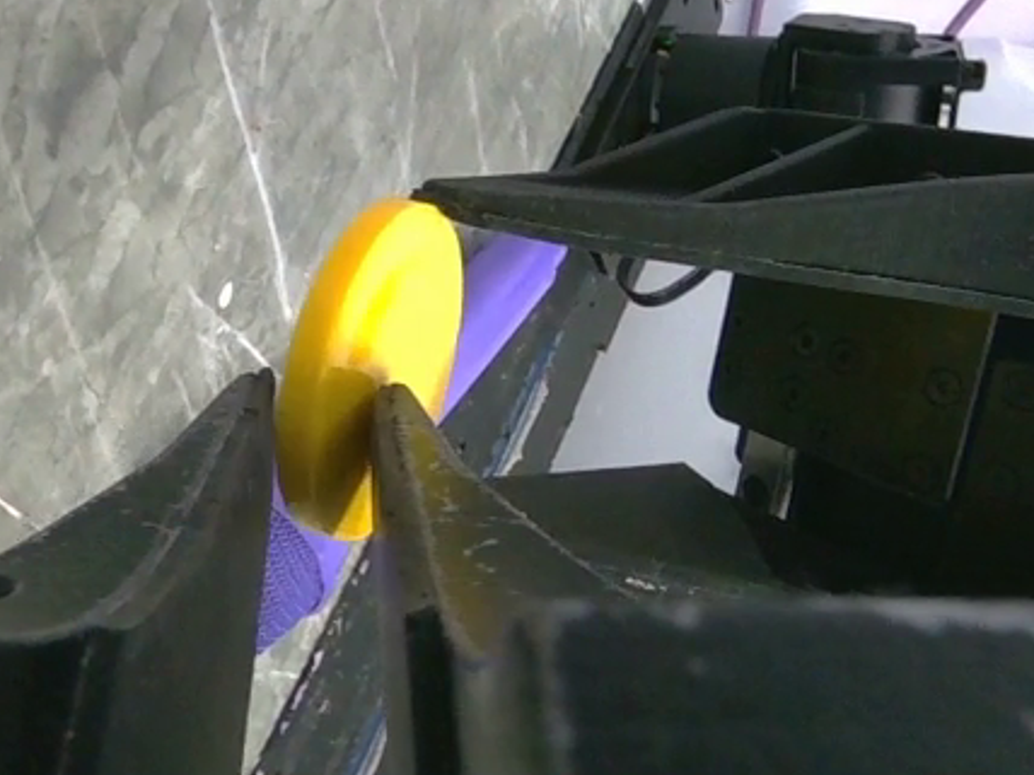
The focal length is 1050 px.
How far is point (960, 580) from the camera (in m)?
0.164
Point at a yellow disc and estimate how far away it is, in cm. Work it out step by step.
Pixel: (378, 324)
Endpoints: (327, 532), (410, 202)
Apparent span = sqrt((410 - 327)^2 + (532 - 202)^2) = 340 px
Real span ≈ 4.6 cm
Depth = focal length * real span / apparent span = 1050 * 4.6 / 340 = 14.2 cm
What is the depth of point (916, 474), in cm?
17.1
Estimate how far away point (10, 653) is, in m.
0.044
